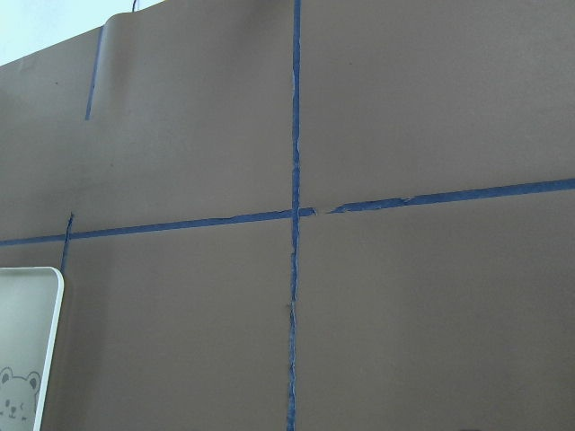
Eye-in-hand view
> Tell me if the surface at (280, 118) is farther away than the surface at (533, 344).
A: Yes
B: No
A
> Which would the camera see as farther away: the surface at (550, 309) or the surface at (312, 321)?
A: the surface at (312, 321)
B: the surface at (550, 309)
A
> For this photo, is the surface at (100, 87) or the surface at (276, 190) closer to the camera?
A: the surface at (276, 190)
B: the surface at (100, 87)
A
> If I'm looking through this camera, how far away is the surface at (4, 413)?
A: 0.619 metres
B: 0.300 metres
A
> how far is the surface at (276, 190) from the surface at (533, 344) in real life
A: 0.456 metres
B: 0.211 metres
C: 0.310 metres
C
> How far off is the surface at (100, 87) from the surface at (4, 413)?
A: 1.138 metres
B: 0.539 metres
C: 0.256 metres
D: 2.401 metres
B
